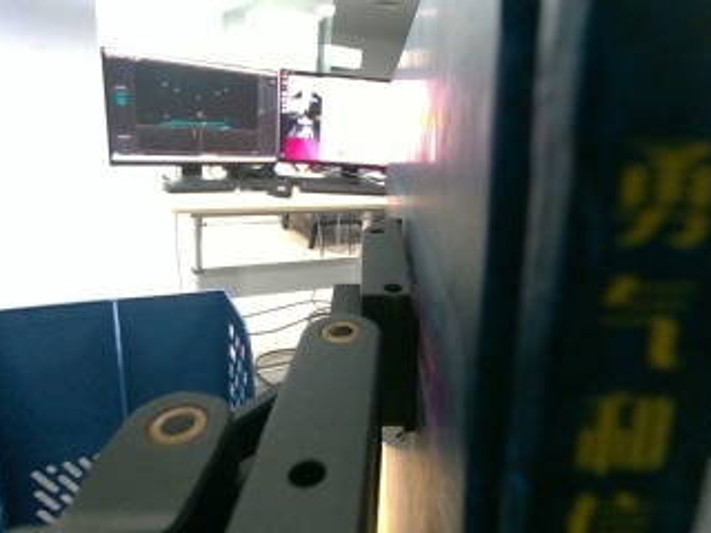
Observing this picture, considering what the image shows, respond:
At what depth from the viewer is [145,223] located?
5.687ft

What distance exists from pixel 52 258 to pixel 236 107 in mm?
803

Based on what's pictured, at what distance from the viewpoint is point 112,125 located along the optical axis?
1.579 metres

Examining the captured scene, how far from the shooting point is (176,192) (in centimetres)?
163.4

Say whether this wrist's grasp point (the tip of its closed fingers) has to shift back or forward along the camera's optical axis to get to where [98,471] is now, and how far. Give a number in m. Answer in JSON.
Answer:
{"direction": "back", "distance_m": 0.054}

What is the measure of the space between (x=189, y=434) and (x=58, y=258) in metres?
1.753

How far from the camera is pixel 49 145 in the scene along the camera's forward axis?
148.3 cm

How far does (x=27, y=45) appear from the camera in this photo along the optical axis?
55.09 inches

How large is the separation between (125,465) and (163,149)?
5.938 feet

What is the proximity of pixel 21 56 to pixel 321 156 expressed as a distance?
39.77 inches

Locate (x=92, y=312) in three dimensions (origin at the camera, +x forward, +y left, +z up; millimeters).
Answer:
(375, 196, -34)

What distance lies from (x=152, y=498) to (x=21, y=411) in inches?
15.85

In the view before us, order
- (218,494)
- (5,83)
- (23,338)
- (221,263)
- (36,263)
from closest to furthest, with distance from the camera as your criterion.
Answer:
(218,494), (23,338), (5,83), (36,263), (221,263)

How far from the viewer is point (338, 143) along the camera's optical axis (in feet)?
6.628

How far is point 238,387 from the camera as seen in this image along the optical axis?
402mm

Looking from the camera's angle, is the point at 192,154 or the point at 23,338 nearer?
the point at 23,338

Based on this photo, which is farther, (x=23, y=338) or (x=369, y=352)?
(x=23, y=338)

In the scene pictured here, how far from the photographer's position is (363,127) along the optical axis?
2013 mm

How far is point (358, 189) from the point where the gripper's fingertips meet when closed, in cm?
178.8

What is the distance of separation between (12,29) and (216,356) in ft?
4.703

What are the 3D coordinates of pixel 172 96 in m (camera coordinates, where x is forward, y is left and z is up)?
(1.677, 0.615, 0.575)

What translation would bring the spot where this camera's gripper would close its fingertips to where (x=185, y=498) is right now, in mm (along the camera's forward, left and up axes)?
(-58, 37, -23)

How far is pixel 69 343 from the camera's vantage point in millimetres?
376

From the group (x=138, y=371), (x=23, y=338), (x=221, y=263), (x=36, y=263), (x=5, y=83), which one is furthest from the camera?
(x=221, y=263)

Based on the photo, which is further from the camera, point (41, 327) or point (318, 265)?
point (318, 265)

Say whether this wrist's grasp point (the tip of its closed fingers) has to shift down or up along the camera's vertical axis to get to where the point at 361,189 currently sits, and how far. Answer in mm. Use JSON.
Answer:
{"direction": "up", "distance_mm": 300}

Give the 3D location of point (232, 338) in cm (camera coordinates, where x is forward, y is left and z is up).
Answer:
(41.1, 10.2, -6.0)
